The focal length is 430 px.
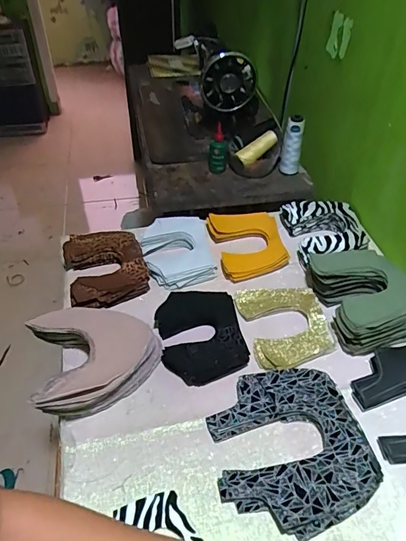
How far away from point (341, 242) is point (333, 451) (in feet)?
1.314

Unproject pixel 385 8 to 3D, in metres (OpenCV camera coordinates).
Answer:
(0.347, -0.499, 0.822)

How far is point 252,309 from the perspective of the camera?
74.4 centimetres

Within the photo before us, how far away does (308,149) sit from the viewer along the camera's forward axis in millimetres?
1159

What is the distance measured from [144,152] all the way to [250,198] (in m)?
0.351

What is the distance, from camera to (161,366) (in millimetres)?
656

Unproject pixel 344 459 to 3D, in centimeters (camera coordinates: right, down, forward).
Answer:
(17.4, 23.2, 53.3)

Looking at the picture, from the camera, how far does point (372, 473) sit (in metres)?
0.521

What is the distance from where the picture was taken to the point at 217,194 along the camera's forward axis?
3.389 ft

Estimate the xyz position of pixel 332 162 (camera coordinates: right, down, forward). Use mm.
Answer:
(314, -262, 1051)

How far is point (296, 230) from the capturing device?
0.879 m

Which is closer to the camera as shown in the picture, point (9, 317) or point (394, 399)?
point (394, 399)

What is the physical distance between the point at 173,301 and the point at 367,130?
56.6 cm

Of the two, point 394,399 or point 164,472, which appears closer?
point 164,472

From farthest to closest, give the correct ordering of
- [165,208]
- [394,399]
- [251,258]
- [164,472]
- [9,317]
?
1. [9,317]
2. [165,208]
3. [251,258]
4. [394,399]
5. [164,472]

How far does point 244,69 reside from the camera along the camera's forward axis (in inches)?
42.37

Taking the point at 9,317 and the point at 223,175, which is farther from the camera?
the point at 9,317

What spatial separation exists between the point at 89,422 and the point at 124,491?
0.362 feet

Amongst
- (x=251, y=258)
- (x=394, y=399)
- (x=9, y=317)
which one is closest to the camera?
(x=394, y=399)

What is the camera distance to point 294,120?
3.404 feet

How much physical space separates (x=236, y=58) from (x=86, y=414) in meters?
0.896

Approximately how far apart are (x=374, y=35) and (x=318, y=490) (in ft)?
2.738

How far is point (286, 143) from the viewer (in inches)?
40.59
